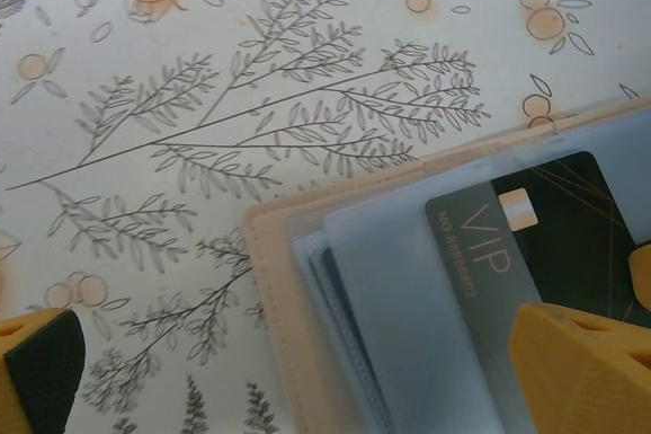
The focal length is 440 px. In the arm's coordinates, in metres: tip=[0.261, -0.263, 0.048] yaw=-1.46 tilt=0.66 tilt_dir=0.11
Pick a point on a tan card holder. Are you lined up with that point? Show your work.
Tan card holder: at (319, 399)
Going straight down, the gripper lands at: (295, 308)
Error right in the picture ≈ 0.007 m
Error up in the picture ≈ -0.026 m
Picture right, in the arm's axes = (cos(yaw), sin(yaw)) = (cos(-1.46), sin(-1.46)) = (0.111, -0.994)
Picture up, in the arm's axes = (-sin(yaw), cos(yaw)) = (0.994, 0.111)
Move = error right × picture right + error up × picture up = 0.007 × (0.111, -0.994) + (-0.026) × (0.994, 0.111) = (-0.025, -0.010) m
Target = tip + move = (0.261, -0.263) + (-0.025, -0.010) = (0.236, -0.273) m
Length of the move = √((-0.025)² + (-0.010)²) = 0.027 m
Lined up (within 0.02 m)? 0.027 ≥ 0.02, so no
